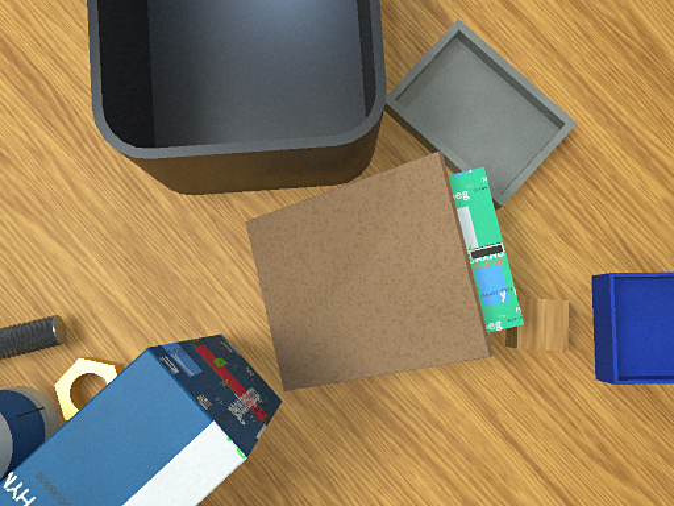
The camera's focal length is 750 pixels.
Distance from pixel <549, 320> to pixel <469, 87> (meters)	0.161
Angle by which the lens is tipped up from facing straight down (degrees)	5
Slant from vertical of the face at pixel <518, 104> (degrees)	89
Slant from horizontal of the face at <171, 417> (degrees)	0
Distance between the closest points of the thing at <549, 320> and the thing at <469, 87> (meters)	0.058
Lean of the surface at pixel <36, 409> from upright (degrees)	0
